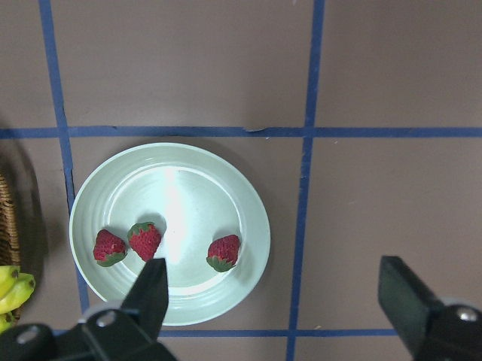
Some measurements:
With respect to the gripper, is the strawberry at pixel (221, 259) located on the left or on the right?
Hmm, left.
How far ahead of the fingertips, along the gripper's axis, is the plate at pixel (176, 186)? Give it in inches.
About 7.5 in, forward only.
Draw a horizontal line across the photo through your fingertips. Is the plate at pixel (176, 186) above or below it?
In the photo, the plate at pixel (176, 186) is above the fingertips.
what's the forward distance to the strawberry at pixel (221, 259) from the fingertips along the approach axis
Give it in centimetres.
17.3 cm in the pointing direction.
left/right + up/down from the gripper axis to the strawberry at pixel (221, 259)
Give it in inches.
Shift 1.6 in to the left and 3.0 in down.
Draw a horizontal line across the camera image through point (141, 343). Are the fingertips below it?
Nope.
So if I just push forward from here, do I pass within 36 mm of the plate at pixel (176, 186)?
nope
